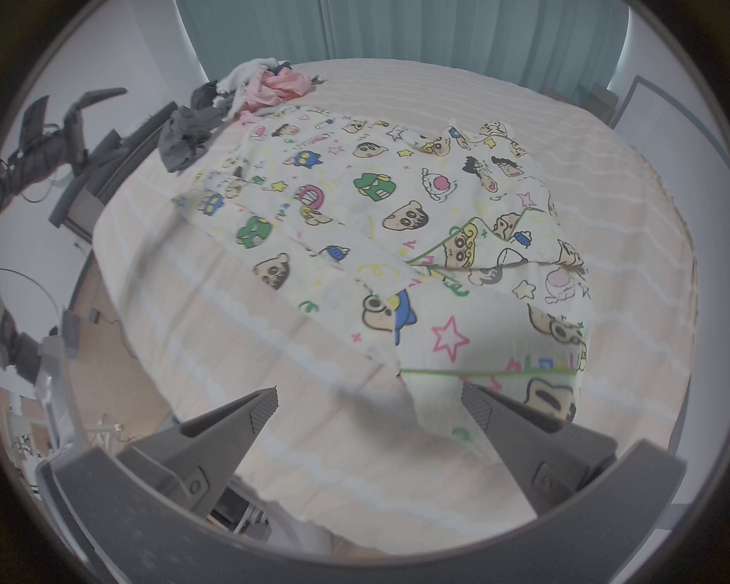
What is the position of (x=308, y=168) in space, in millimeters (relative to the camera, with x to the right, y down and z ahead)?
(-76, -169, 236)

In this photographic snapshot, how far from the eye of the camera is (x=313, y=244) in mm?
171

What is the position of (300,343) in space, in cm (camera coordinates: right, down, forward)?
(-5.4, 4.3, 15.8)

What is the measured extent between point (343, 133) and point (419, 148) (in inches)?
5.13

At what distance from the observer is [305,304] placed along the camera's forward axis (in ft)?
0.55

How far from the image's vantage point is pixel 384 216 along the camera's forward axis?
20.3 centimetres

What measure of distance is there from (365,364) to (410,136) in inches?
12.60

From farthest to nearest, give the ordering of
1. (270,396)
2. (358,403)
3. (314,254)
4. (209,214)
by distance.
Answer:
(209,214) > (314,254) > (358,403) > (270,396)

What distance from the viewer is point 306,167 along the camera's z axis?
23.6 cm

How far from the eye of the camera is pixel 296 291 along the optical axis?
0.17m

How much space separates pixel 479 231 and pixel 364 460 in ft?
0.72

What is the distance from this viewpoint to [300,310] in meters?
0.17

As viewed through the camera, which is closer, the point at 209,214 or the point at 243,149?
the point at 209,214

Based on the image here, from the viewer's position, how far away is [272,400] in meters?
0.08

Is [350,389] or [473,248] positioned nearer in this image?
[350,389]

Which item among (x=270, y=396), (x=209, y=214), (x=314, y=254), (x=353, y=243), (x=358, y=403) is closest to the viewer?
(x=270, y=396)

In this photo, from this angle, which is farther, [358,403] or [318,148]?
[318,148]

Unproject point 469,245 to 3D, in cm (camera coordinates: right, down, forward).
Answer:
(9.6, -4.3, 16.4)

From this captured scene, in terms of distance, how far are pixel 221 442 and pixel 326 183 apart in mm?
257

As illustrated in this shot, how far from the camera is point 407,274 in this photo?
141 millimetres

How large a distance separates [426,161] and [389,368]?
0.26 meters

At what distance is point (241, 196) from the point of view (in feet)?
0.69

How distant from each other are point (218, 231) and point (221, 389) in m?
0.19
